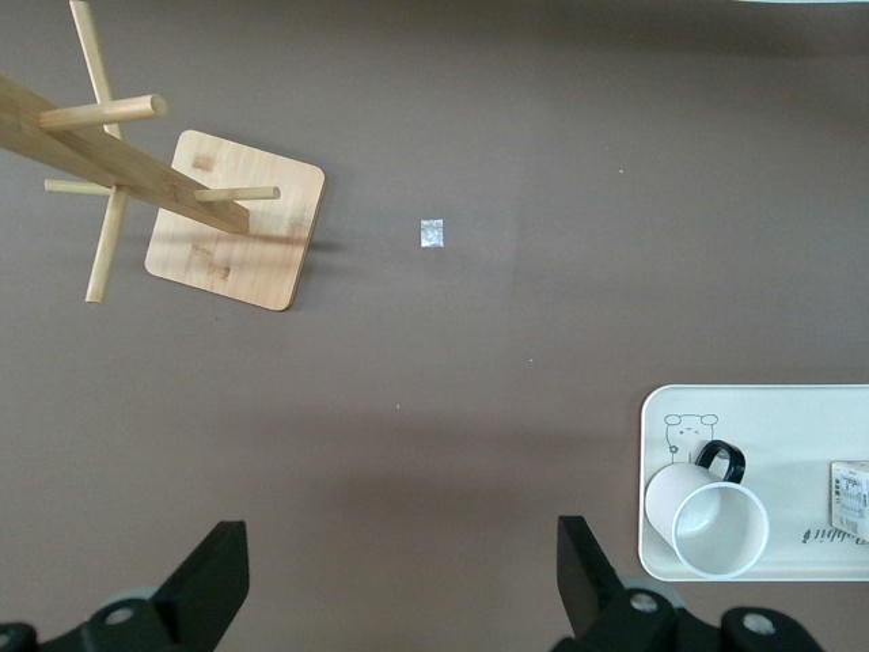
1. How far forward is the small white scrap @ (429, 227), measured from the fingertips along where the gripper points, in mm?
420
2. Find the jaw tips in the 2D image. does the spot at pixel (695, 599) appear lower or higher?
Lower.
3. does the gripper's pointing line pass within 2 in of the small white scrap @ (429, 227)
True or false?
False.
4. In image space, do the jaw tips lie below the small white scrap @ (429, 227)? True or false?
True.
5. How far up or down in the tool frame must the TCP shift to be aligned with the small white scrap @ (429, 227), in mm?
up: 139
